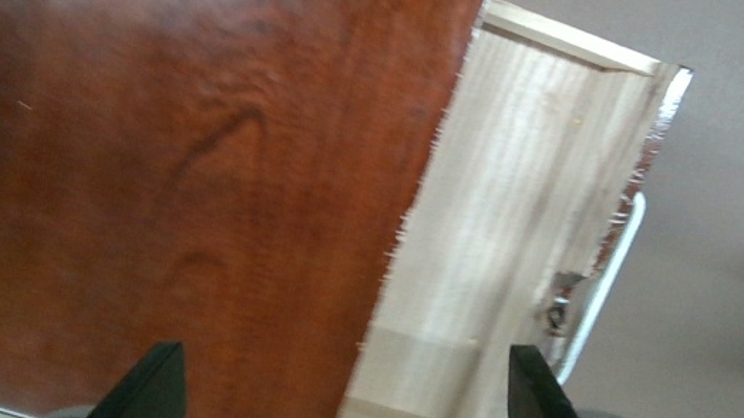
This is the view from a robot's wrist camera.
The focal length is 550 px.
Checking alignment with the drawer seen at (491, 205): does the arm go left or right?
Right.
For the drawer seen at (491, 205), give the up-or-down offset from the gripper's boresight in the wrist image. Give it in inches.
Up: 0.5 inches.
how far is the drawer seen at (491, 205) in front of gripper along the direction its pointing
Give it in inches.
9.3 inches.
